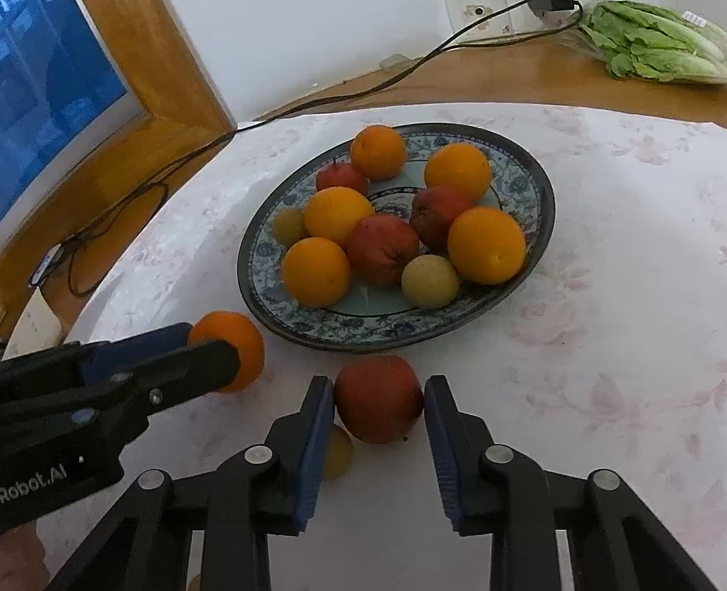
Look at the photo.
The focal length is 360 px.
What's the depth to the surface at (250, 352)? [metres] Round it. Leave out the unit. 0.14
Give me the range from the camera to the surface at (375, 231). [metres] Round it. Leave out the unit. 0.16
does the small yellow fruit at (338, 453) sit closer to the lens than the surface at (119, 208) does yes
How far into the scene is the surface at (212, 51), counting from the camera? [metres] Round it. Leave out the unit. 0.36
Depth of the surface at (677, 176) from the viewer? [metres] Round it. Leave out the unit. 0.15
